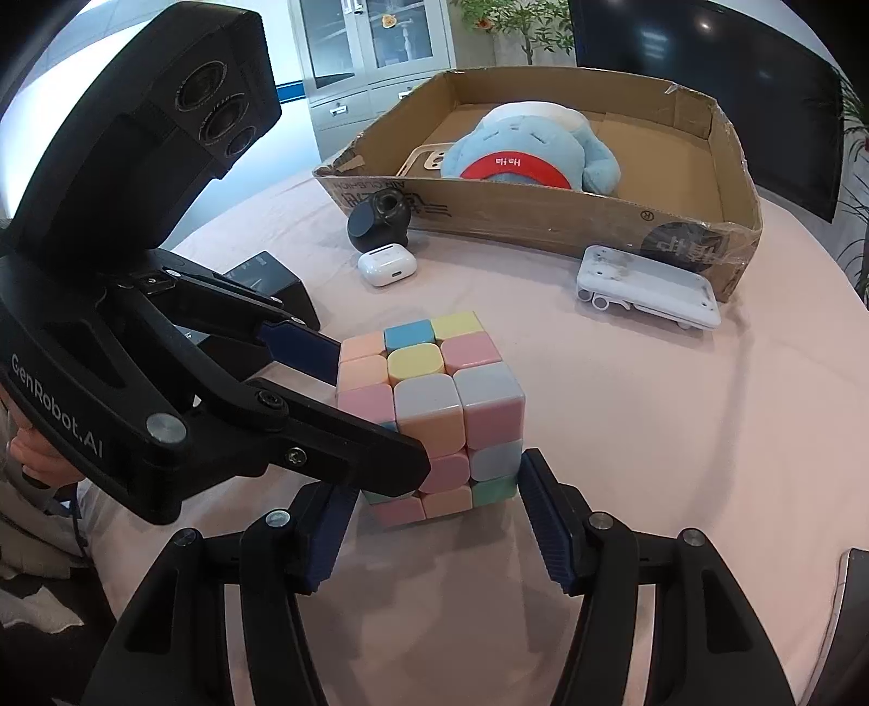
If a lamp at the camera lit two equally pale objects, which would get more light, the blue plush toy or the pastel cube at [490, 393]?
The pastel cube
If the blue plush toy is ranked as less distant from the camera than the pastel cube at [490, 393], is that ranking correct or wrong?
Wrong
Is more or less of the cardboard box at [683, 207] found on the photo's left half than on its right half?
Less
